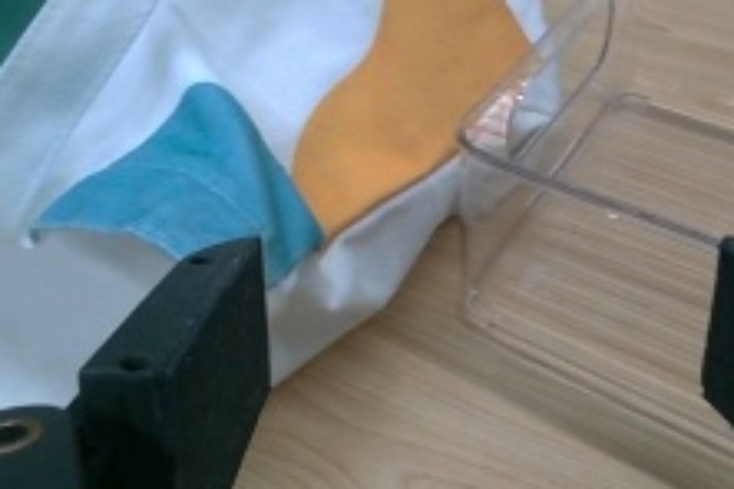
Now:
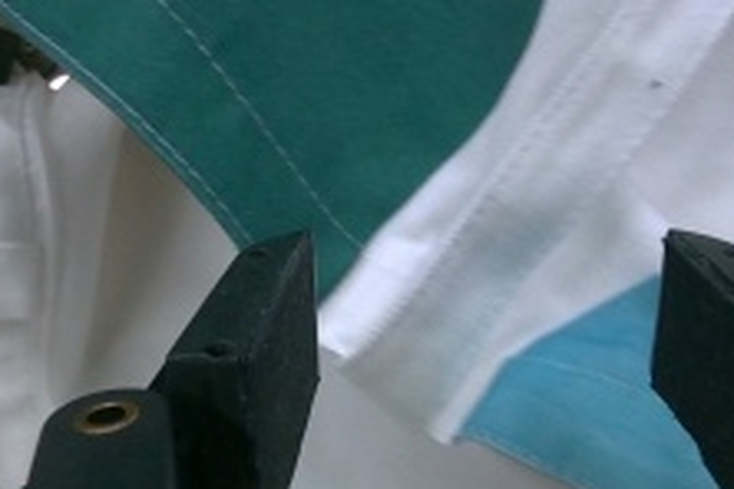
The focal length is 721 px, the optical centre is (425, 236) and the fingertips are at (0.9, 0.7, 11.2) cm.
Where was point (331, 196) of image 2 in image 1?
out of view
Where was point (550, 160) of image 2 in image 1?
[79, 13]
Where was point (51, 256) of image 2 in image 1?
out of view
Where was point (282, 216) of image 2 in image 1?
out of view
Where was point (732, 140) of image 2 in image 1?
[274, 0]
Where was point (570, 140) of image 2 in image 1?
out of view
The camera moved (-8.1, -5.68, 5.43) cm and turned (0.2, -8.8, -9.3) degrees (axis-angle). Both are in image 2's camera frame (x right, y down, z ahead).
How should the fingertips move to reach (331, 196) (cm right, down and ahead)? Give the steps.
Match in image 1: out of view, so can't triangulate
Depth ≈ 16.3 cm
Right of the camera = (x - centre x) × depth / focal length = (331 - 425) × 16.3 / 721 = -2.1 cm
Down from the camera = (y - centre y) × depth / focal length = (196 - 236) × 16.3 / 721 = -0.9 cm
From the fingertips = (right, down, depth) - fingertips = (-2.1, -0.9, 16.3) - (0.9, 0.7, 11.2) = (-3.0, -1.6, 5.1) cm
Between the fingers? no
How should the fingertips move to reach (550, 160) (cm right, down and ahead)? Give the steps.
Match in image 1: (79, 13)
Lens distortion: small
Corrected for the turn = (79, 13) rotated by (-0.2, 8.8, 9.3) degrees = (244, -14)
Parallax in x = 244 - 550 = -306 px
Pixels from centre = 244 - 425 = -181 px
Depth = (focal length × move right - pixels from centre × move ahead) / parallax = (721 × (-8.1) - (-181) × 5.43) / (-306) = (-5840.1 - (-982.83)) / (-306) = -4857.27 / (-306) = 15.9 cm
Right of the camera = (x - centre x) × depth / focal length = (550 - 425) × 15.9 / 721 = 2.8 cm
Down from the camera = (y - centre y) × depth / focal length = (160 - 236) × 15.9 / 721 = -1.7 cm
From the fingertips = (right, down, depth) - fingertips = (2.8, -1.7, 15.9) - (0.9, 0.7, 11.2) = (1.9, -2.4, 4.7) cm
Between the fingers? no
